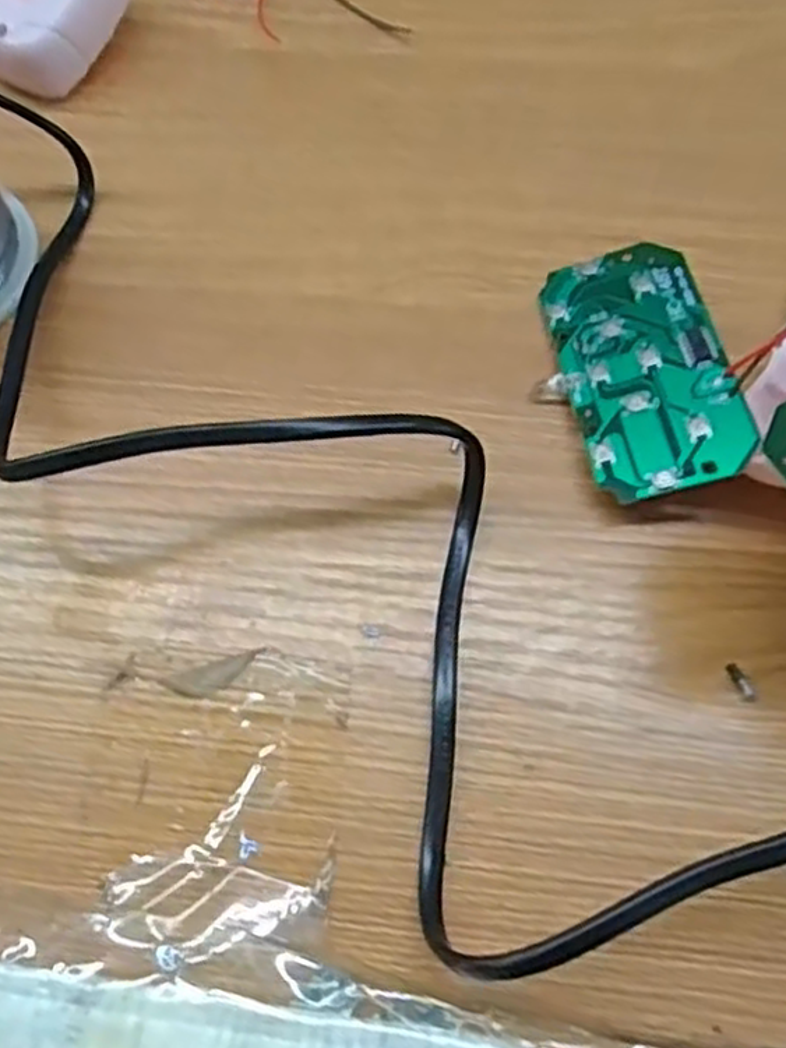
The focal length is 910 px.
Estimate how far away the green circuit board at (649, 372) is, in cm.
23.1
